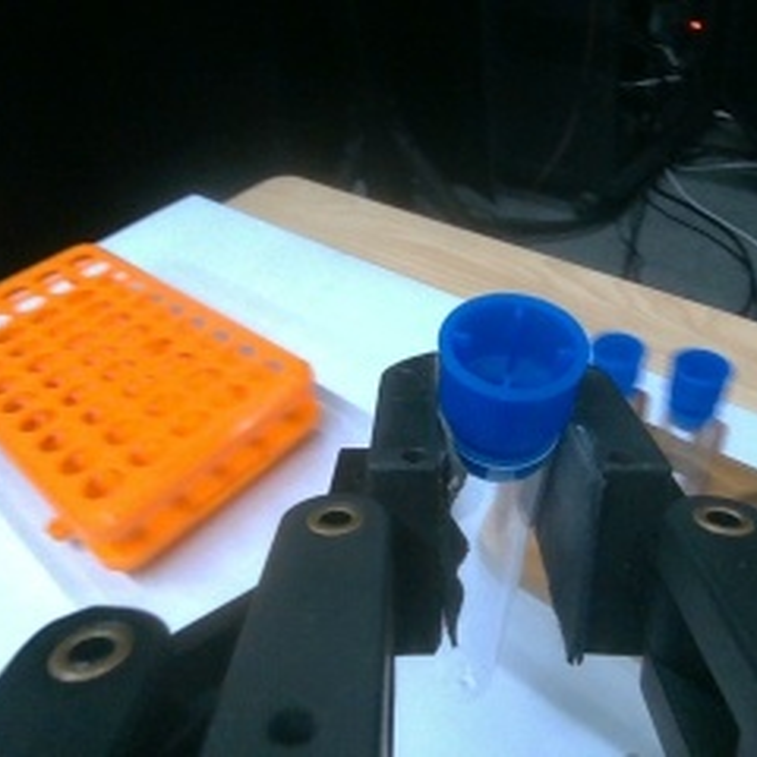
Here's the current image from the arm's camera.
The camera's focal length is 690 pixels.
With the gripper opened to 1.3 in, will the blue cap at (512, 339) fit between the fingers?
yes
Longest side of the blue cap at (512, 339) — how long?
It's about 0.9 in long.
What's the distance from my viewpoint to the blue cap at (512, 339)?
Estimated at 3.2 in.
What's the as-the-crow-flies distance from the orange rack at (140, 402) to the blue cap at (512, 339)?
I'd say 11.3 in.
